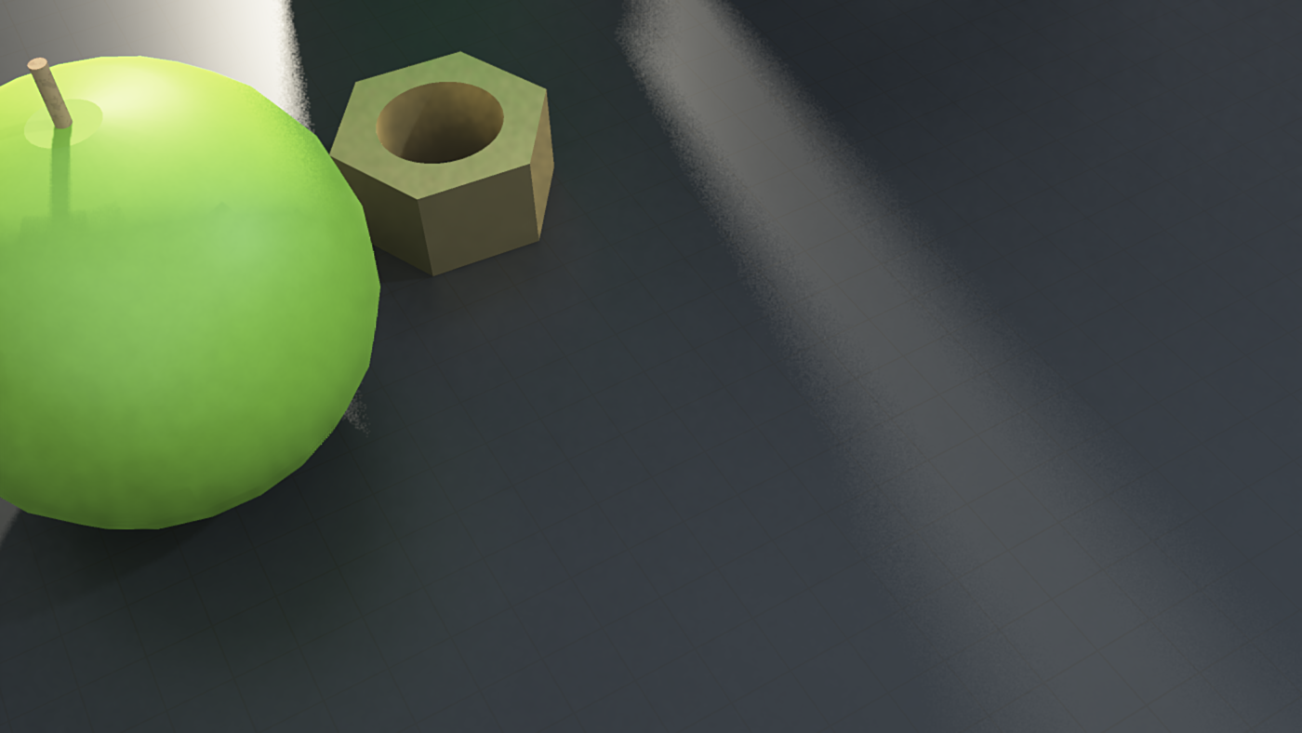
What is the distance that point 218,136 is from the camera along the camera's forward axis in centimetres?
19.6

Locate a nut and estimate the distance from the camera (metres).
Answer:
[440,129], 0.282 metres

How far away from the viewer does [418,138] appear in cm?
28.1

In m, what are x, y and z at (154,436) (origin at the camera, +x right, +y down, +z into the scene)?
(-0.069, 0.010, 0.190)

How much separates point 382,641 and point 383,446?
39 mm

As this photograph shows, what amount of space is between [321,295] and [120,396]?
0.103 feet

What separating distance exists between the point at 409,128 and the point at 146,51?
3.19 inches

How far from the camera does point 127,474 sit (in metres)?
0.19

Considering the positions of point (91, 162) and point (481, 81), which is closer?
point (91, 162)

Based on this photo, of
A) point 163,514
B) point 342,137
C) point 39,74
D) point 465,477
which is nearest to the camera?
point 39,74

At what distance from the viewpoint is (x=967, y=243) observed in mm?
269

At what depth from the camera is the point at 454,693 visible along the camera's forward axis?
0.685 ft

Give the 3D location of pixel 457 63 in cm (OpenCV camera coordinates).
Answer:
(-3.9, -6.1, 27.7)

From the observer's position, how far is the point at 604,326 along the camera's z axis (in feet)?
0.84

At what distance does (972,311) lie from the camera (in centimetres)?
25.8

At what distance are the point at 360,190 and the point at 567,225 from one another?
0.136ft

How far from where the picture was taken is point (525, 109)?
267 millimetres

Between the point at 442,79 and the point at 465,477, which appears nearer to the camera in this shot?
the point at 465,477
